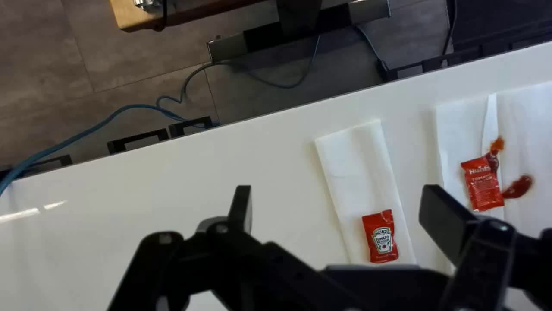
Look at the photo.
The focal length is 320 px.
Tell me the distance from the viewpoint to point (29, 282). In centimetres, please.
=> 45.6 cm.
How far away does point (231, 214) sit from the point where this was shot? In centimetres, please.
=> 12.8 cm.
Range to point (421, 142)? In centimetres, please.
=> 38.4 cm.
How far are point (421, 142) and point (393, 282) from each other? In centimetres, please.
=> 33.0 cm.
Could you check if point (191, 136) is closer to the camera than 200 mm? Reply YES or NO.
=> NO.
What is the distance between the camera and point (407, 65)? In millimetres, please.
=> 1105 mm.
